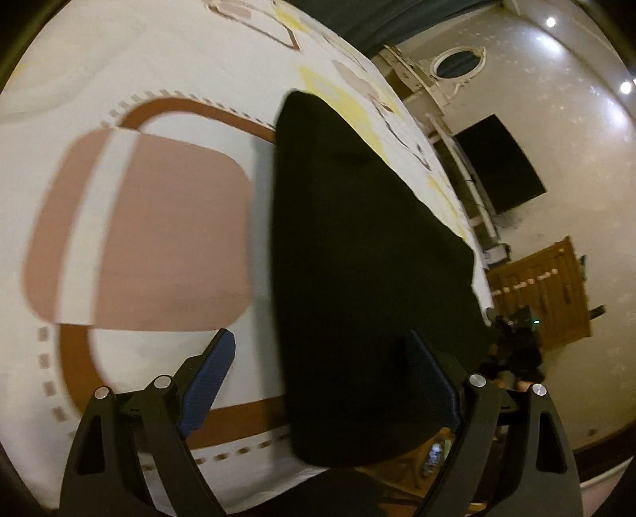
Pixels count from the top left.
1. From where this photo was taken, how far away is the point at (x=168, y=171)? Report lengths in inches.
It's 4.4in away.
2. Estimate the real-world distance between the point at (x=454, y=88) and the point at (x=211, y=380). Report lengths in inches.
Roughly 115.1in in a straight line.
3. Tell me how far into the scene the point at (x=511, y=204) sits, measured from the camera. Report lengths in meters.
Approximately 1.315m.
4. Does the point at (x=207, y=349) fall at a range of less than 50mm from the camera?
No.
